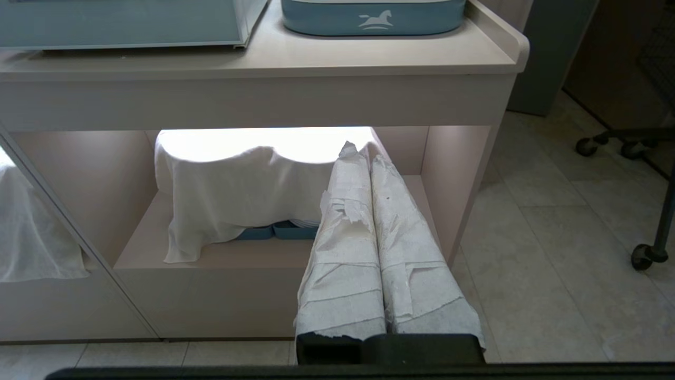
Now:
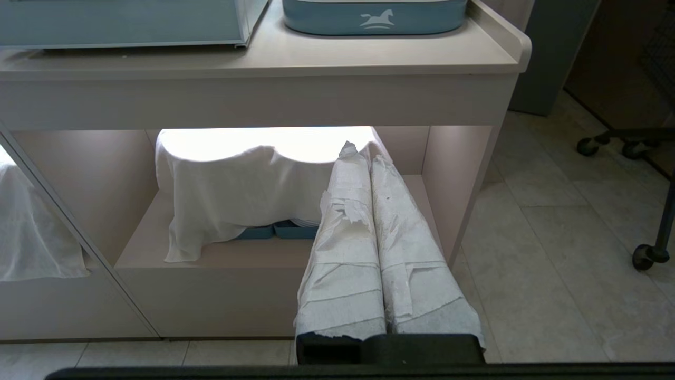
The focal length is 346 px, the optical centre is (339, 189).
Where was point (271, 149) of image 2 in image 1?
[270, 149]
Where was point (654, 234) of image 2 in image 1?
[653, 234]
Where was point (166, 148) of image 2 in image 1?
[166, 149]
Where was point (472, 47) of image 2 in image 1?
[470, 48]
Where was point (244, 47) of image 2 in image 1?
[243, 48]
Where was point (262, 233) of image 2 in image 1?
[261, 233]
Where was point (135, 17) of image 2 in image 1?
[134, 18]
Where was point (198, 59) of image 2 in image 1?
[197, 60]
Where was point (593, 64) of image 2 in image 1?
[592, 64]
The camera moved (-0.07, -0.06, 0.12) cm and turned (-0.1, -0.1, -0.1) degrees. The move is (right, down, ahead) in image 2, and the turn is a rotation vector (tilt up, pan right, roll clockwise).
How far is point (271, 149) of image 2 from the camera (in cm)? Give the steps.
Same point in image 1: (270, 149)
Lens distortion: small
With the camera's turn undone = (270, 149) rotated by (0.1, 0.1, 0.1) degrees = (271, 148)
Disparity in y = 148 - 149 = -1 px, too small to triangulate
Depth ~ 77.2 cm
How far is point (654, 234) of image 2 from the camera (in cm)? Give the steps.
Same point in image 1: (653, 234)
Lens distortion: small
With the camera's turn undone = (653, 234) rotated by (0.1, 0.1, 0.1) degrees = (654, 234)
Disparity in x = 654 - 654 = 0 px, too small to triangulate
Depth ~ 142.8 cm
